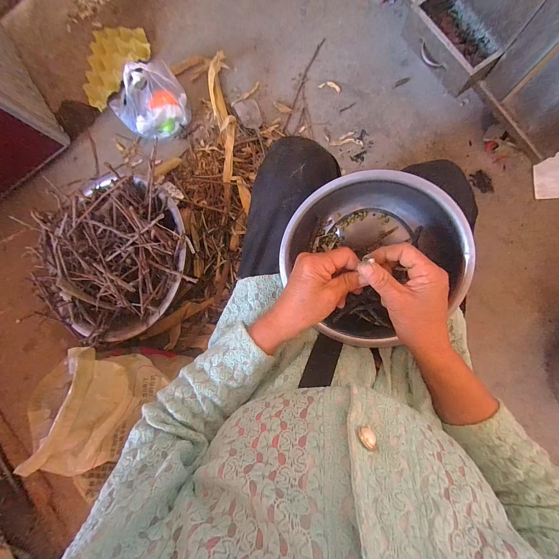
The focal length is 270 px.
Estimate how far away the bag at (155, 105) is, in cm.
71.3
